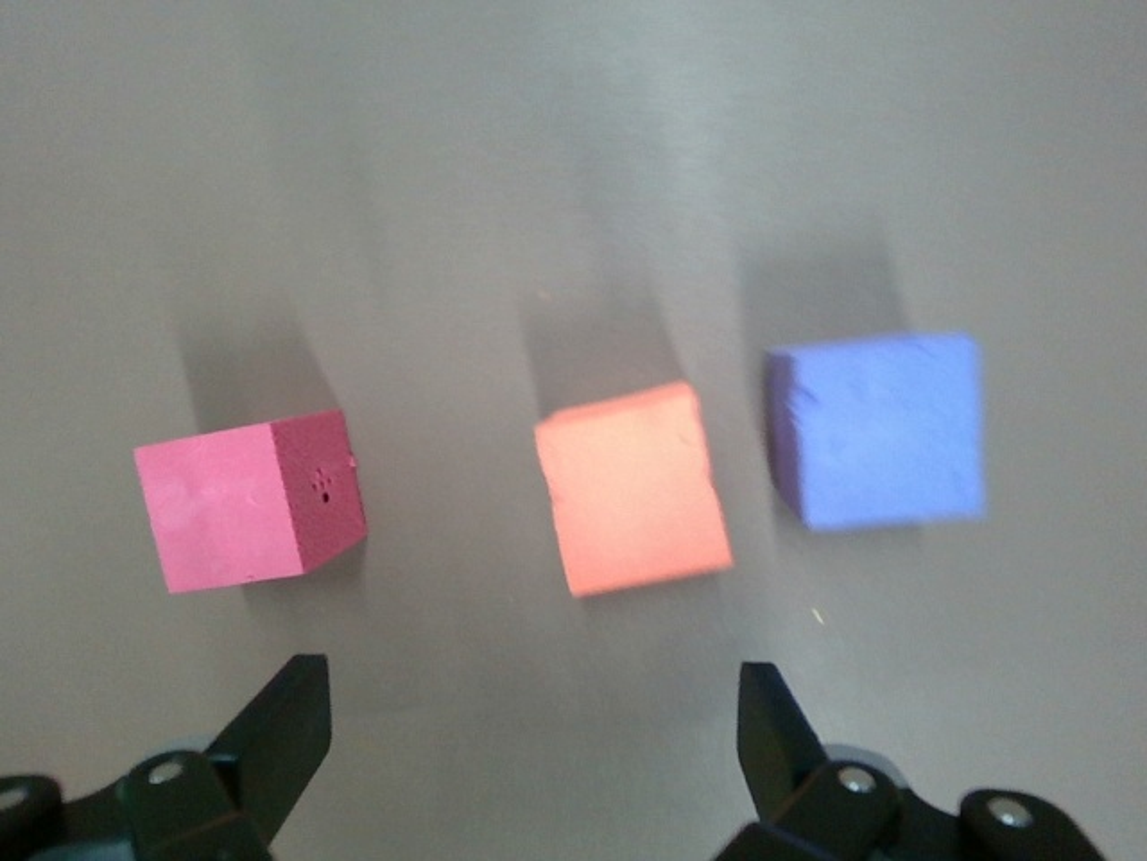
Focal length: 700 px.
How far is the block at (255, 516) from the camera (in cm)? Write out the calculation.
Actual size ~ 5.9 cm
Endpoints: (238, 427), (268, 579)
Apparent size = sqrt((268 - 238)**2 + (579 - 427)**2) = 155 px
Distance = focal length * actual size / apparent size = 700 * 5.9 / 155 = 26.6 cm
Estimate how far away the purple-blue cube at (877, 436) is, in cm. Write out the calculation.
Actual size ~ 6.4 cm
Endpoints: (869, 340), (885, 524)
Apparent size = sqrt((885 - 869)**2 + (524 - 340)**2) = 185 px
Distance = focal length * actual size / apparent size = 700 * 6.4 / 185 = 24.2 cm
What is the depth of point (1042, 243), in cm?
27.6
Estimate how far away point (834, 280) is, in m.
0.287
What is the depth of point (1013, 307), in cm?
28.0
